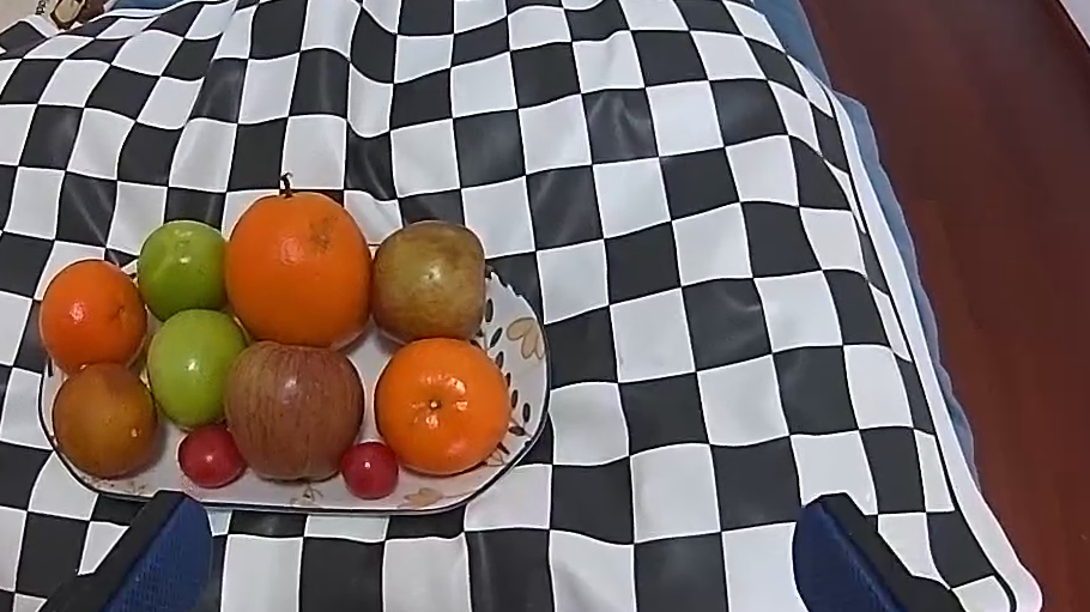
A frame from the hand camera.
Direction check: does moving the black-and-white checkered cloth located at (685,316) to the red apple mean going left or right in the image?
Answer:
left
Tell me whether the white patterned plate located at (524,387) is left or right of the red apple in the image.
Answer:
right
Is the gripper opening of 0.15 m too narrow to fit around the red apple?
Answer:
no
